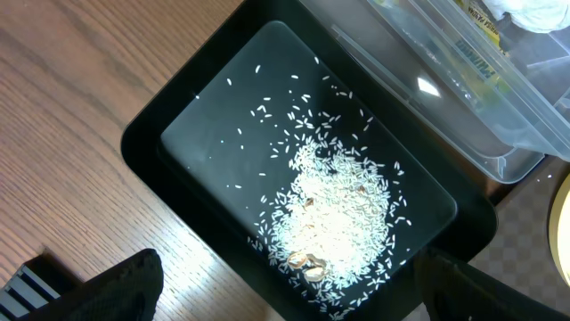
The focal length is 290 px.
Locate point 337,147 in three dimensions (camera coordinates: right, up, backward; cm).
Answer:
(4.6, 1.3, -26.5)

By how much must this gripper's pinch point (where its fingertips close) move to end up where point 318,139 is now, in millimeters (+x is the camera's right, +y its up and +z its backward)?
(29, 54, -169)

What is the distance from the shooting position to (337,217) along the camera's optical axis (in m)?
0.264

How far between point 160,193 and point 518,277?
33.7cm

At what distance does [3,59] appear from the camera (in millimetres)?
272

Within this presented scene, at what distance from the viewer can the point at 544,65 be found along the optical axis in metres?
0.254

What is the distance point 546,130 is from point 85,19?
37.9cm

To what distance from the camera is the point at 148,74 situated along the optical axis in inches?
10.57

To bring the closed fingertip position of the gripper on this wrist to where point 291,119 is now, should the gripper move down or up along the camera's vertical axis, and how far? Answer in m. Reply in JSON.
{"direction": "up", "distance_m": 0.071}

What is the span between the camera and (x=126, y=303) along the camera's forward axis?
0.076 meters

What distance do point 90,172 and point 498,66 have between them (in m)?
0.340

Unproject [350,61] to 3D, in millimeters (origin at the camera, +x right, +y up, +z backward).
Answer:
(51, 81, -232)

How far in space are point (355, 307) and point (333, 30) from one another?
0.853ft

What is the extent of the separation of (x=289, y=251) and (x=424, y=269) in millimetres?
194

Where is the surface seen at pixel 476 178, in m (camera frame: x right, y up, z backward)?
(0.174, -0.016, -0.264)

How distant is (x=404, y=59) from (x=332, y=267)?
0.201 metres

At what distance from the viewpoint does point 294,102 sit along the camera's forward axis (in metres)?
0.263

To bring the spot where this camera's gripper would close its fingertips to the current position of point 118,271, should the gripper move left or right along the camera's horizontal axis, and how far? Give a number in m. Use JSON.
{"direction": "left", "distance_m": 0.043}

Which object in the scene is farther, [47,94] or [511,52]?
[47,94]

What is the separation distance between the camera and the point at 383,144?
264mm

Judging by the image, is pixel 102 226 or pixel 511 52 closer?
pixel 511 52

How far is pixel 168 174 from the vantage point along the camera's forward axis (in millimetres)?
271

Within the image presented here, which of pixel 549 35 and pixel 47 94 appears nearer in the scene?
pixel 549 35

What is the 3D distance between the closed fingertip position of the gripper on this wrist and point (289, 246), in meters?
0.184

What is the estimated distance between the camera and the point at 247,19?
0.239 metres
